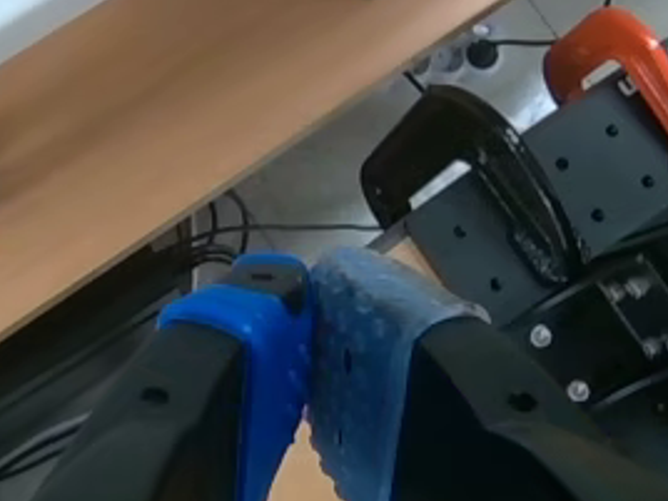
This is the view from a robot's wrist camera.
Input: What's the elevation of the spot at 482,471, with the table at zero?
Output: 15.7 in.
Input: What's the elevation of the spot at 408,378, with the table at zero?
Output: 15.1 in.
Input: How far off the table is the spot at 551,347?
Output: 1.5 in.
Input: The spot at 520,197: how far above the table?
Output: 1.7 in.
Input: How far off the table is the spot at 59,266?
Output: 0.0 in.
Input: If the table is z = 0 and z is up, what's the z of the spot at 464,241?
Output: 1.0 in.
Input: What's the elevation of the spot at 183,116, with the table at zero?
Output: 0.0 in.
